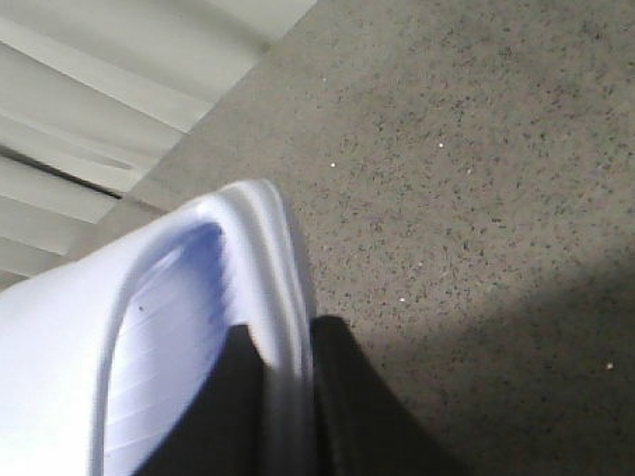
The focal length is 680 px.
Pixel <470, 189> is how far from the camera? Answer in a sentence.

The distance from the camera to pixel <470, 189> is 0.40 m.

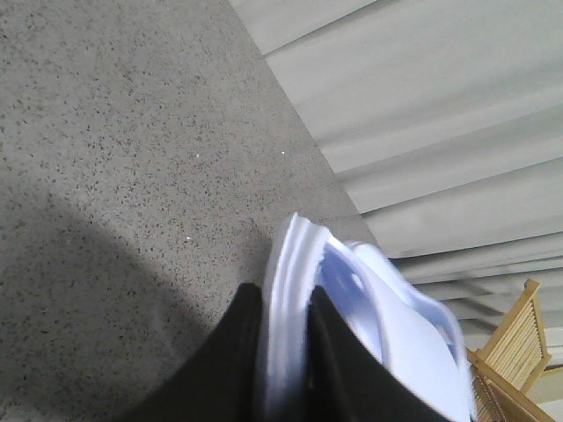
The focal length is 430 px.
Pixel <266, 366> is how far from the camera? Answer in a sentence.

The distance from the camera to pixel <266, 366> is 0.09 m.

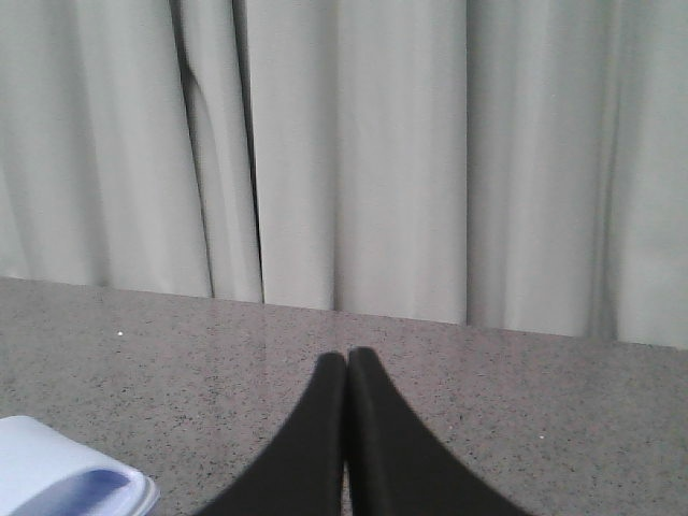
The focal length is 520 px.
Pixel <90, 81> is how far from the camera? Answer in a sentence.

The distance from the camera to pixel <90, 81> is 0.70 m.

